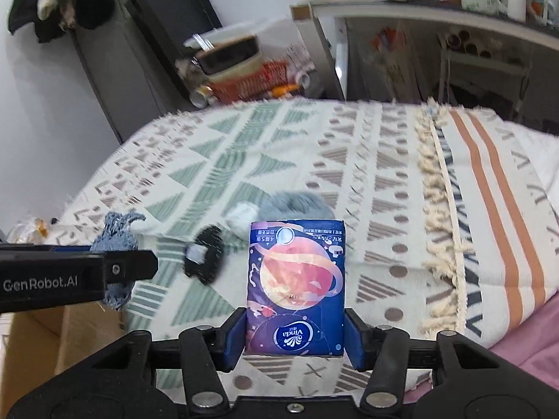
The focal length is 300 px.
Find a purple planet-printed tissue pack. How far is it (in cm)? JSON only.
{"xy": [296, 259], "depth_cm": 13.6}
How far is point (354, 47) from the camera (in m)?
0.815
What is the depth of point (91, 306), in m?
0.251
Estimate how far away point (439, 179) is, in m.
0.363
